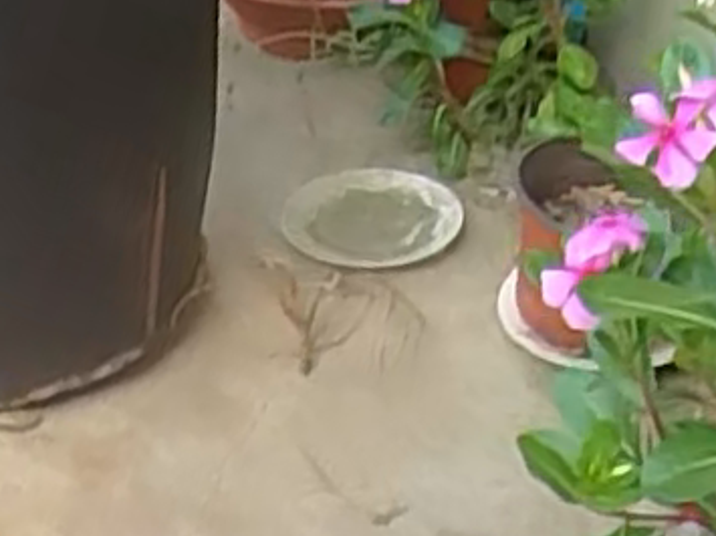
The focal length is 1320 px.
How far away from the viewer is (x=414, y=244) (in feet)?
3.60

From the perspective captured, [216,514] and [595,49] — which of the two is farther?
[595,49]

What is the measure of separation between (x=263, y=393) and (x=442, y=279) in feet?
0.61

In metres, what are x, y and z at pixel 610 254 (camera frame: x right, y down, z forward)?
(0.098, -0.005, 0.513)

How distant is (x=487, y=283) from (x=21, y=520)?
40.0 centimetres

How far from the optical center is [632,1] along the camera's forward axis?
1057 mm

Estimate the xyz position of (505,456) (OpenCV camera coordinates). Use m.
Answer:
(0.103, 0.131, 0.924)

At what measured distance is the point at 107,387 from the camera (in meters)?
0.98

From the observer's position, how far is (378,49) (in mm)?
1184

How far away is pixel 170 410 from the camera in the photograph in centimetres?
97.4

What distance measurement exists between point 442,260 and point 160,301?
237 mm

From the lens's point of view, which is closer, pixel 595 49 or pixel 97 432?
pixel 97 432

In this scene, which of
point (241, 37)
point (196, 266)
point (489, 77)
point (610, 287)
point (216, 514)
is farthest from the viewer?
point (241, 37)

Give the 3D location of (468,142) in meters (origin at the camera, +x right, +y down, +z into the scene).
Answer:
(0.102, -0.116, 1.204)

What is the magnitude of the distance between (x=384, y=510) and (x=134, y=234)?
0.912ft

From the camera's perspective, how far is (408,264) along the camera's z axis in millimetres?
1088

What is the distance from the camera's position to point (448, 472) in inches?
35.72

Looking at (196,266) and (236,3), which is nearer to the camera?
(196,266)

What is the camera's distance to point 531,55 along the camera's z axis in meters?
1.13

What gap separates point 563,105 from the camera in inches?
41.43

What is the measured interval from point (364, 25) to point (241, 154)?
0.18 m

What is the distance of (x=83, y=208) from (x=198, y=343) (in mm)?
143

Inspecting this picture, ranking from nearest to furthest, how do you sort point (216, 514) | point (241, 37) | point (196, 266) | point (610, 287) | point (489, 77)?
point (610, 287) → point (216, 514) → point (196, 266) → point (489, 77) → point (241, 37)
